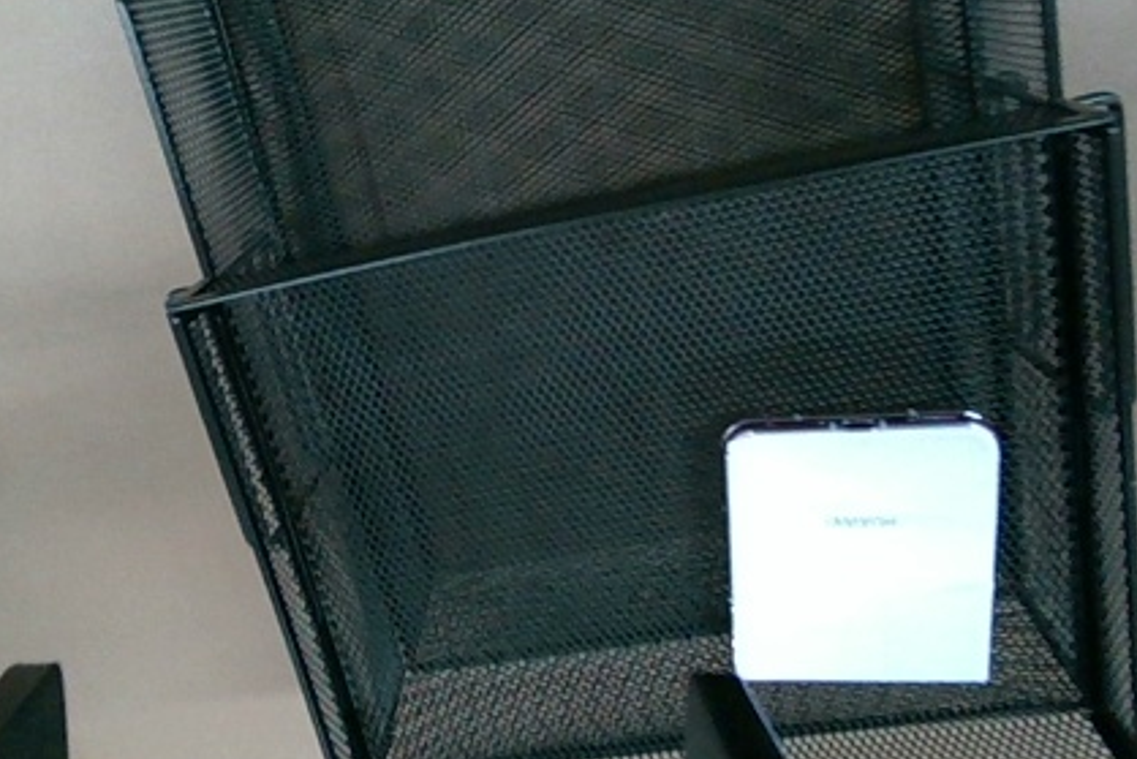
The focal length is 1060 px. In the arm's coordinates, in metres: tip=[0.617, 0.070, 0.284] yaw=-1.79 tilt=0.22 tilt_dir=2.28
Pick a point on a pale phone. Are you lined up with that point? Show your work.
Pale phone: at (863, 520)
Spot straight below the gripper: (512, 261)
Gap right in the picture ≈ 0.109 m
Gap up in the picture ≈ -0.040 m
Picture right, in the arm's axes = (cos(yaw), sin(yaw)) = (cos(-1.79), sin(-1.79)) = (-0.217, -0.976)
Picture up, in the arm's axes = (-sin(yaw), cos(yaw)) = (0.976, -0.217)
Move = gap right × picture right + gap up × picture up = 0.109 × (-0.217, -0.976) + (-0.040) × (0.976, -0.217) = (-0.063, -0.098) m
New position = tip + move = (0.617, 0.070) + (-0.063, -0.098) = (0.554, -0.028) m
Distance to move = √((-0.063)² + (-0.098)²) = 0.117 m
Lined up (within 0.02 m)? 0.117 ≥ 0.02, so no
